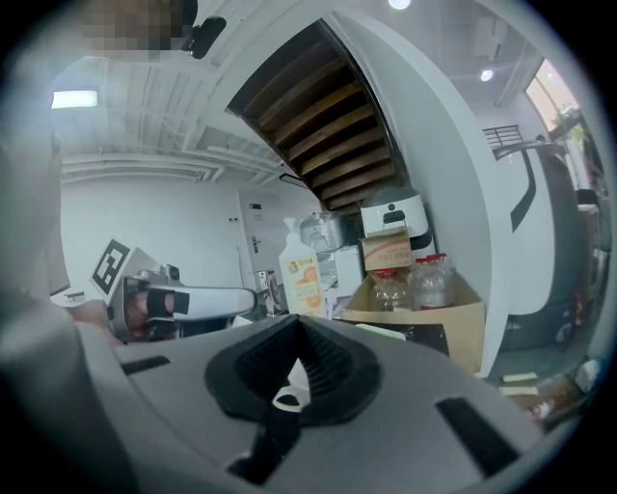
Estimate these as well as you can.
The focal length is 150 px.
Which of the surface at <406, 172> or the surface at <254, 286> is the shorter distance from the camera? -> surface at <406, 172>
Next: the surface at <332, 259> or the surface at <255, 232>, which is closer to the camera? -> surface at <332, 259>
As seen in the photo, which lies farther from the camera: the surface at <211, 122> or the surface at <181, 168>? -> surface at <181, 168>
